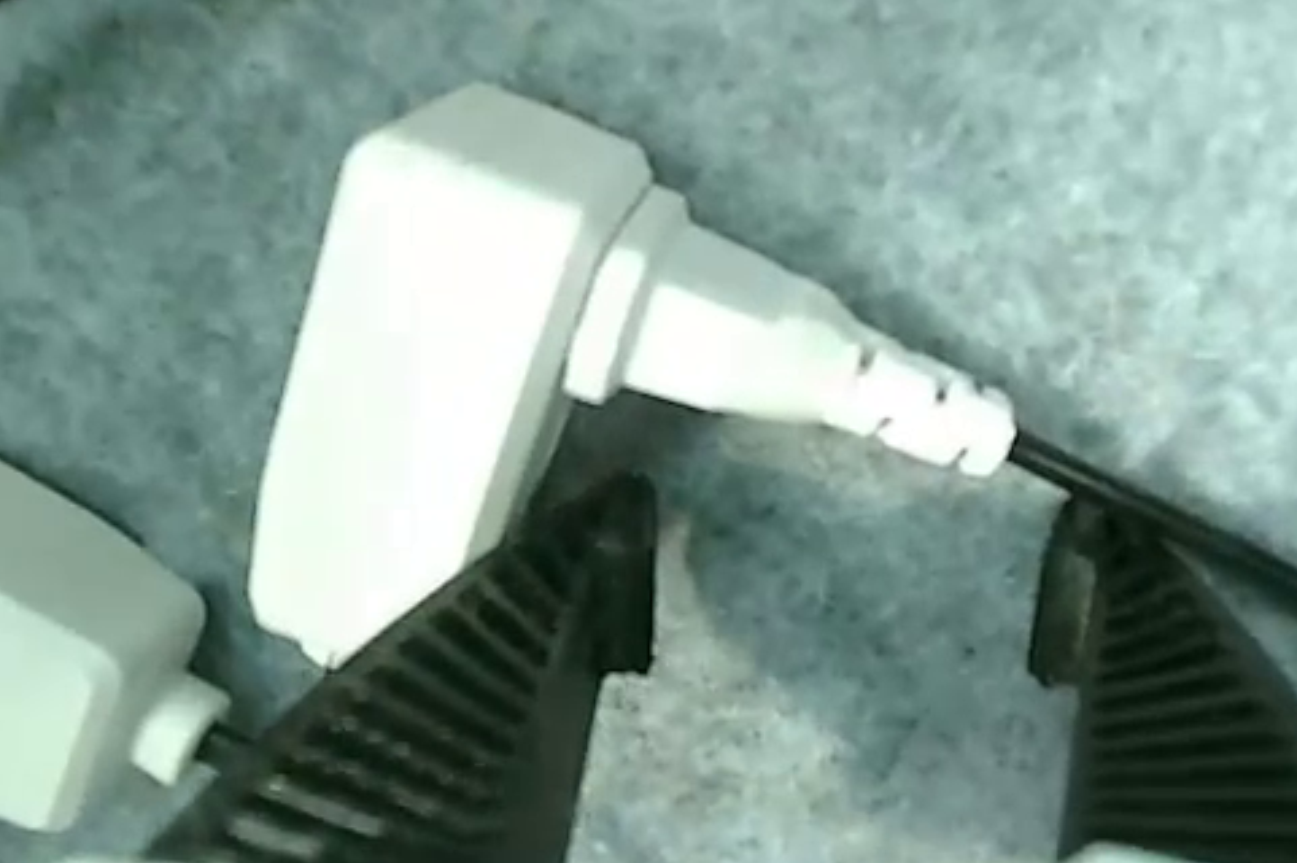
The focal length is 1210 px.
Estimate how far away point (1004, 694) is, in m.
0.127
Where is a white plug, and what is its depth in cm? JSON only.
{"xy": [20, 645], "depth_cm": 13.2}
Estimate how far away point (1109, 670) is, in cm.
9.7
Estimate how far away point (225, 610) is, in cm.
14.7
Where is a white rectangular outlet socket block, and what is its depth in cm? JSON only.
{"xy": [475, 219], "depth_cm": 9.7}
